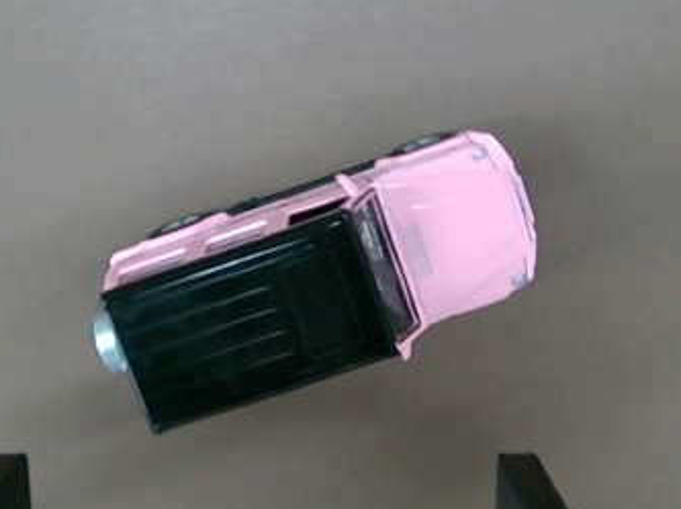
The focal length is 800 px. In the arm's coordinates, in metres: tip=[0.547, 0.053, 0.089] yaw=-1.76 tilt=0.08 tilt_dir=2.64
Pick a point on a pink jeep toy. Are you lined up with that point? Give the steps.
Pink jeep toy: at (252, 301)
Spot straight below the gripper: (281, 367)
Error right in the image: about -0.007 m
Error up in the image: about 0.018 m
Image right, in the arm's axes = (cos(yaw), sin(yaw)) = (cos(-1.76), sin(-1.76)) = (-0.188, -0.982)
Image up, in the arm's axes = (-sin(yaw), cos(yaw)) = (0.982, -0.188)
Move = error right * image right + error up * image up = -0.007 * (-0.188, -0.982) + 0.018 * (0.982, -0.188) = (0.019, 0.003) m
Goal = tip + move = (0.547, 0.053) + (0.019, 0.003) = (0.566, 0.056) m
Length of the move = sqrt(0.019^2 + 0.003^2) = 0.019 m
Lined up (within 0.02 m)? 0.019 < 0.02, so yes
